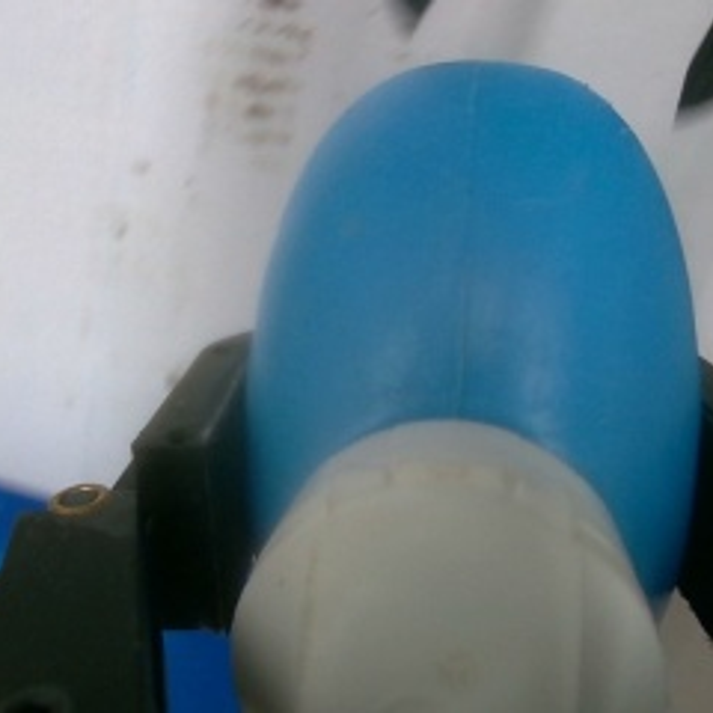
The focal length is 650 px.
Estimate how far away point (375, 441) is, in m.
0.065
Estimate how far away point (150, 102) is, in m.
0.286
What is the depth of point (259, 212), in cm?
29.5
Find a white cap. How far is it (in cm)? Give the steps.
Location: (444, 598)
Opposite edges: (256, 567), (628, 567)
Span in pixels = 628 − 256 = 372 px
True span ≈ 3.3 cm
Depth = focal length × true span / span in pixels = 650 × 3.3 / 372 = 5.8 cm
